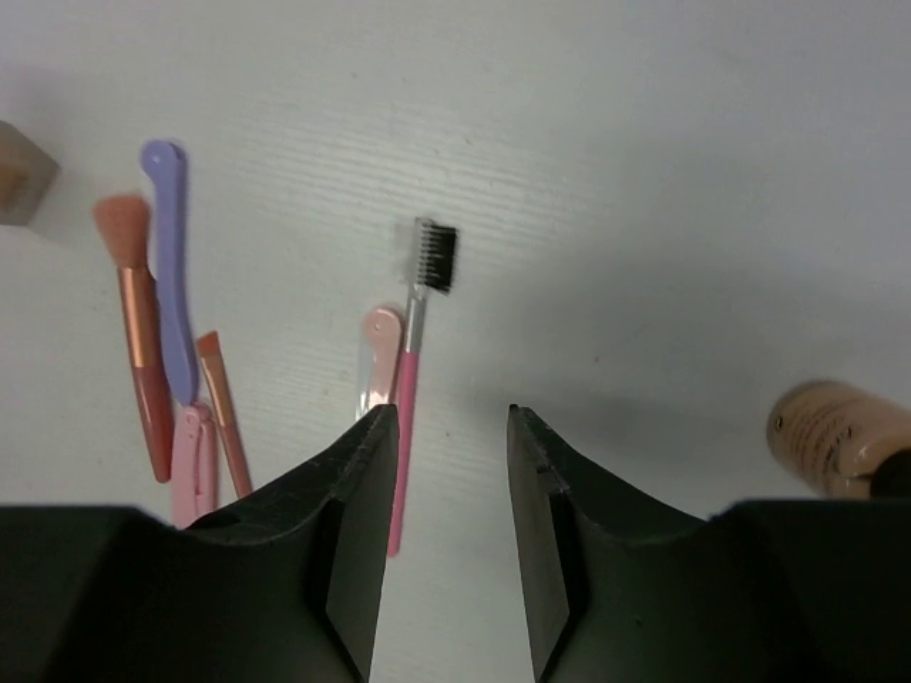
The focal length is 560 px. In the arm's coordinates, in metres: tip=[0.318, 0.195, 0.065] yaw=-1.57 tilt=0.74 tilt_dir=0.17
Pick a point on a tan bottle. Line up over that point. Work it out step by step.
Tan bottle: at (836, 434)
Where the gripper would land: (478, 373)
Offset right in the picture ≈ 0.109 m
Offset up in the picture ≈ -0.010 m
Picture right, in the arm's axes = (cos(yaw), sin(yaw)) = (cos(-1.57), sin(-1.57)) = (0.001, -1.000)
Picture up, in the arm's axes = (-sin(yaw), cos(yaw)) = (1.000, 0.001)
Move = offset right × picture right + offset up × picture up = 0.109 × (0.001, -1.000) + (-0.010) × (1.000, 0.001) = (-0.010, -0.109) m
Target = tip + move = (0.318, 0.195) + (-0.010, -0.109) = (0.308, 0.086) m
Length of the move = √((-0.010)² + (-0.109)²) = 0.109 m
Already lined up (within 0.02 m)? 0.109 ≥ 0.02, so no
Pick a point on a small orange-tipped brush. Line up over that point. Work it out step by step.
Small orange-tipped brush: at (121, 214)
Where the gripper would land: (478, 373)
Offset right in the picture ≈ -0.139 m
Offset up in the picture ≈ 0.061 m
Picture right, in the arm's axes = (cos(yaw), sin(yaw)) = (cos(-1.57), sin(-1.57)) = (0.001, -1.000)
Picture up, in the arm's axes = (-sin(yaw), cos(yaw)) = (1.000, 0.001)
Move = offset right × picture right + offset up × picture up = -0.139 × (0.001, -1.000) + 0.061 × (1.000, 0.001) = (0.061, 0.139) m
Target = tip + move = (0.318, 0.195) + (0.061, 0.139) = (0.379, 0.334) m
Length of the move = √(0.061² + 0.139²) = 0.152 m
Already lined up (within 0.02 m)? 0.152 ≥ 0.02, so no
